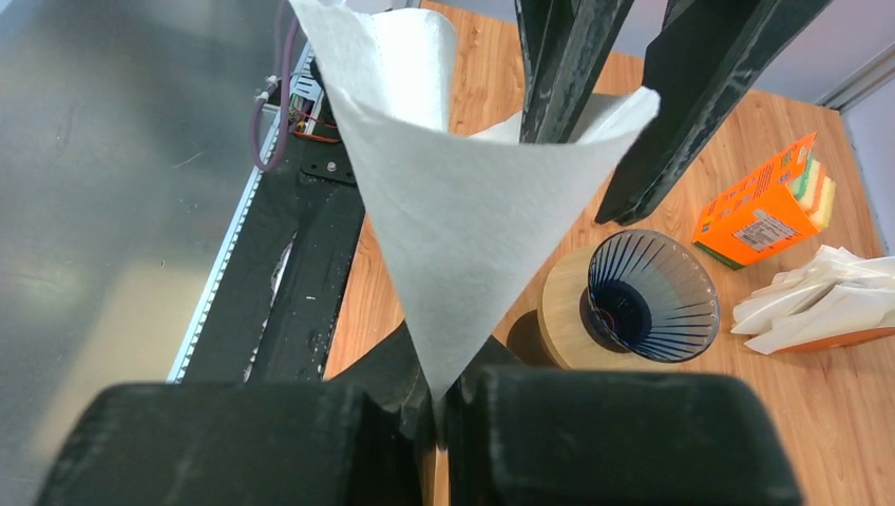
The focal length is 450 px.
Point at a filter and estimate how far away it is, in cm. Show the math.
Location: (650, 311)
Edge pixels: (639, 354), (668, 237)
Size in the image = sqrt((668 - 639)^2 + (354 - 237)^2) = 121 px
Actual size: about 8.7 cm
Depth = focal length * actual size / size in the image = 450 * 8.7 / 121 = 32.4 cm
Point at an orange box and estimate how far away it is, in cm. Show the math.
Location: (754, 221)
Edge pixels: (746, 176), (792, 245)
Size in the image = sqrt((792 - 746)^2 + (245 - 176)^2) = 83 px
Actual size: about 9.3 cm
Depth = focal length * actual size / size in the image = 450 * 9.3 / 83 = 50.4 cm
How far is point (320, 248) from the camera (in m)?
0.479
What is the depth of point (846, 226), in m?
0.639
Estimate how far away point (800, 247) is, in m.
0.606
